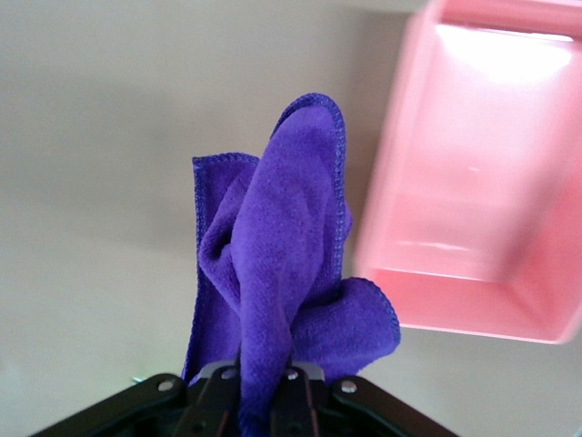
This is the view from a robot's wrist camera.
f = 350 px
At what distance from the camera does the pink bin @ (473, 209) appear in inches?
Roughly 17.0 inches
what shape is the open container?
rectangular with rounded corners
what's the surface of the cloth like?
it looks soft and fuzzy, with stitching along its edges.
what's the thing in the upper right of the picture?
it's an empty pink plastic bin.
